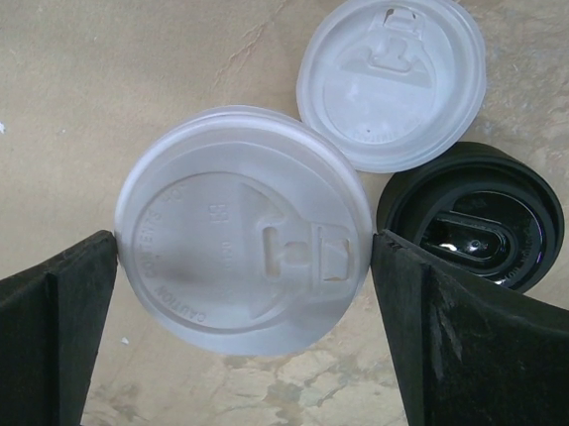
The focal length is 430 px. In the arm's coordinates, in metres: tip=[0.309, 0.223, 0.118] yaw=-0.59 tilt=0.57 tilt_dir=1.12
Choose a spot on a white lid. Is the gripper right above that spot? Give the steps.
White lid: at (390, 89)
Going straight down, the gripper lands at: (243, 239)
Error right in the picture ≈ 0.067 m
Error up in the picture ≈ 0.042 m
Picture right, in the arm's axes = (cos(yaw), sin(yaw)) = (cos(-0.59), sin(-0.59)) = (0.831, -0.556)
Picture up, in the arm's axes = (-sin(yaw), cos(yaw)) = (0.556, 0.831)
Move = error right × picture right + error up × picture up = 0.067 × (0.831, -0.556) + 0.042 × (0.556, 0.831) = (0.079, -0.002) m
Goal = tip + move = (0.309, 0.223) + (0.079, -0.002) = (0.388, 0.221) m
Length of the move = √(0.079² + (-0.002)²) = 0.079 m
Lined up (within 0.02 m)? 0.079 ≥ 0.02, so no
